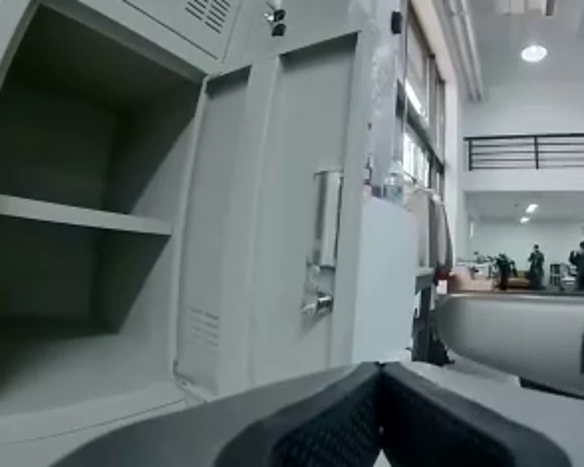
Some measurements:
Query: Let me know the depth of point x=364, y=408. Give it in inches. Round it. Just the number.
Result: 3
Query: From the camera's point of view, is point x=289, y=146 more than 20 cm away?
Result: yes
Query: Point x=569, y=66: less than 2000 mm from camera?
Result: no
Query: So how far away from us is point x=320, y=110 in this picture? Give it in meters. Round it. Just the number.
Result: 0.29
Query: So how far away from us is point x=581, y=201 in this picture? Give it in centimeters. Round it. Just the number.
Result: 424
